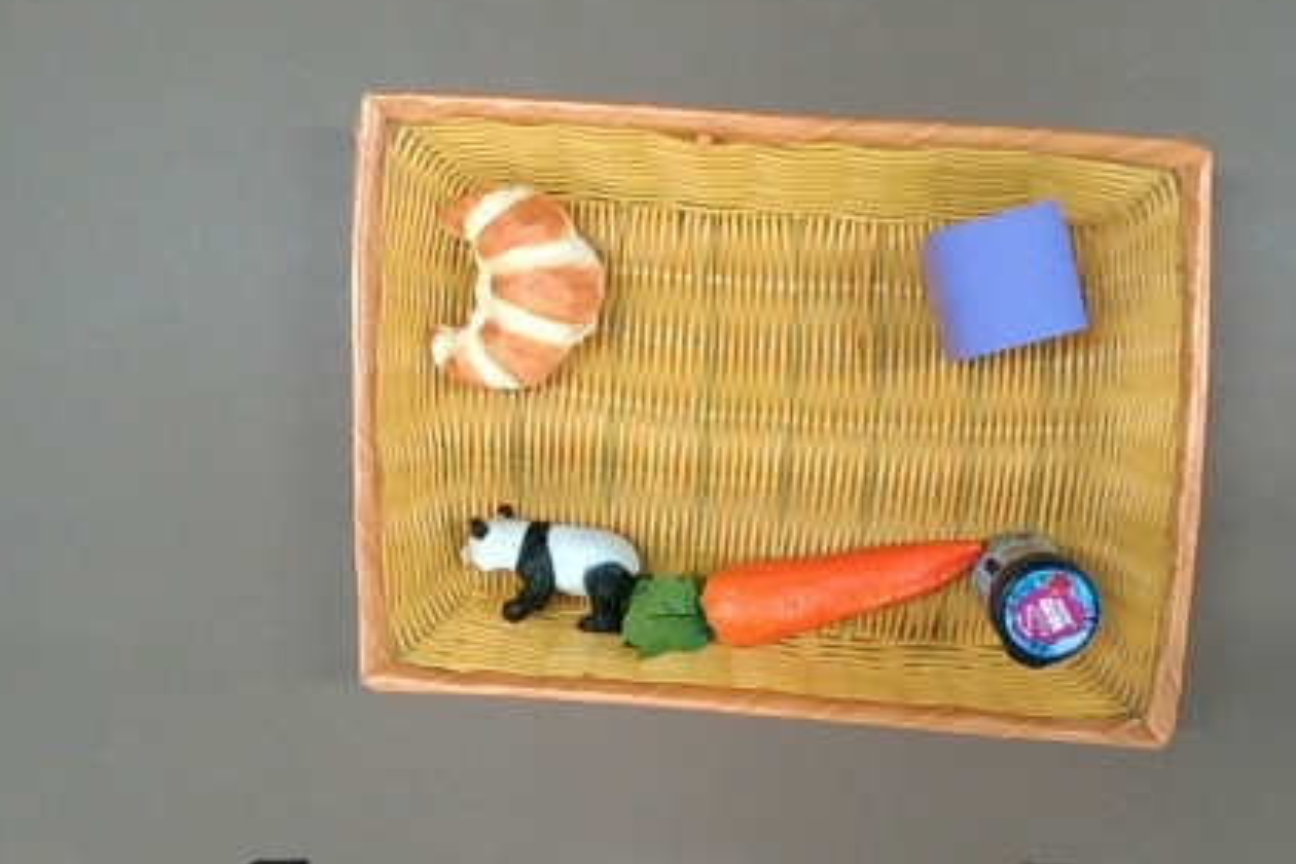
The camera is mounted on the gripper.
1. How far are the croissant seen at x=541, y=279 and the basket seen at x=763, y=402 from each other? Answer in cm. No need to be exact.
13
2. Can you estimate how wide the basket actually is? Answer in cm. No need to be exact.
28
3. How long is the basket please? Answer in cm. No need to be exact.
39
